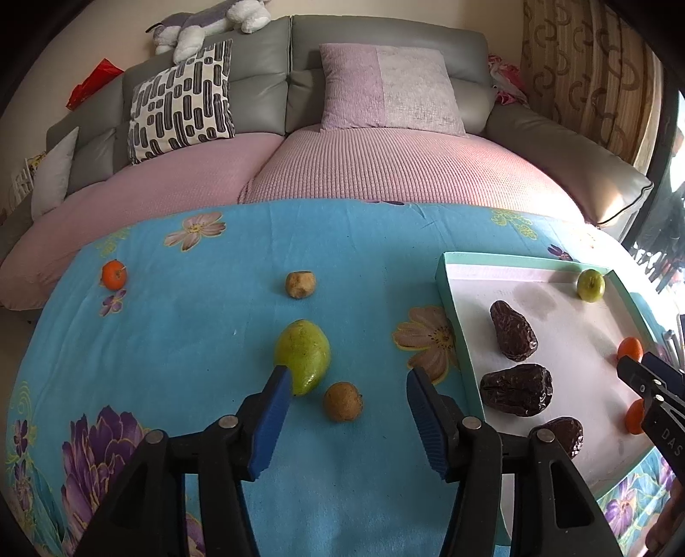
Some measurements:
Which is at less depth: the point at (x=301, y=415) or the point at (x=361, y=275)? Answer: the point at (x=301, y=415)
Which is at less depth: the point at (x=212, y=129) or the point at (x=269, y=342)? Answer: the point at (x=269, y=342)
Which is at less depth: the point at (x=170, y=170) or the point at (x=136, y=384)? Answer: the point at (x=136, y=384)
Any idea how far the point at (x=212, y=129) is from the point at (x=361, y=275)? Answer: ~27.3 inches
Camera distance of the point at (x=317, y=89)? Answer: ~24.9 inches
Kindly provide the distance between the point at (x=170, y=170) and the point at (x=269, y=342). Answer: ~22.0 inches
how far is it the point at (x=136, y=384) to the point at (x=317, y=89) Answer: ~35.0 inches
